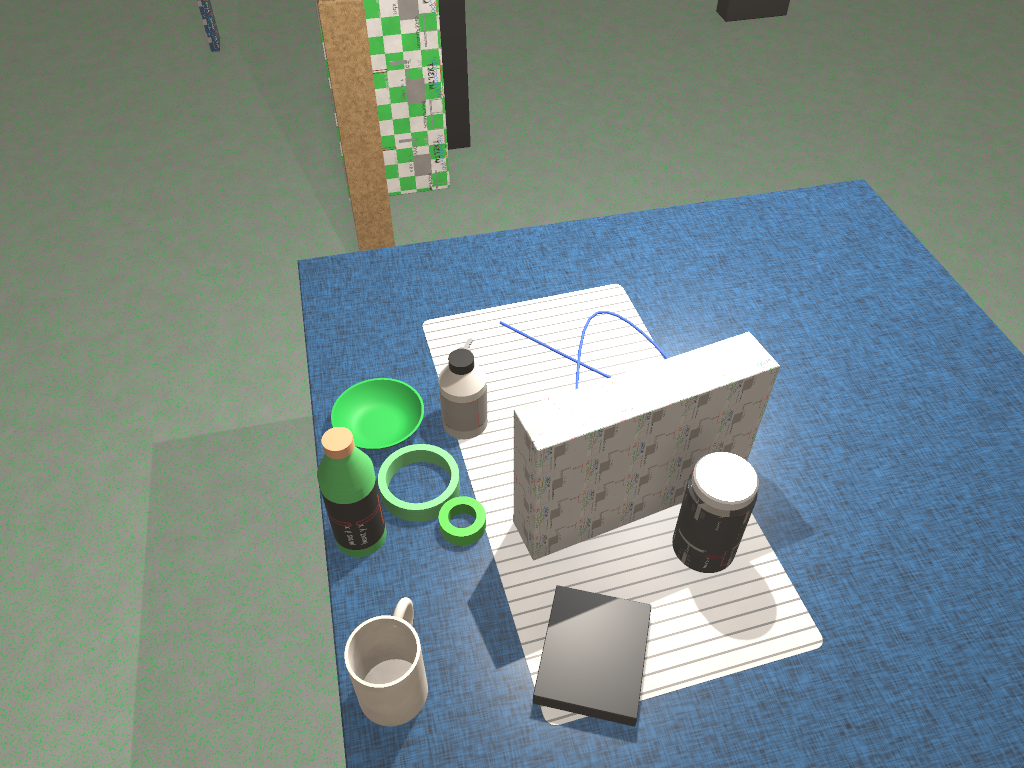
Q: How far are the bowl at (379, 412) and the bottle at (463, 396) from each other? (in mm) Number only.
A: 141
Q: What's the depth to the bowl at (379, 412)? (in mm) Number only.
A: 1050
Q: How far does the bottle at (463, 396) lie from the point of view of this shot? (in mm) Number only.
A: 966
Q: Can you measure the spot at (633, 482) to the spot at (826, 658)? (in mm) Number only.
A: 259
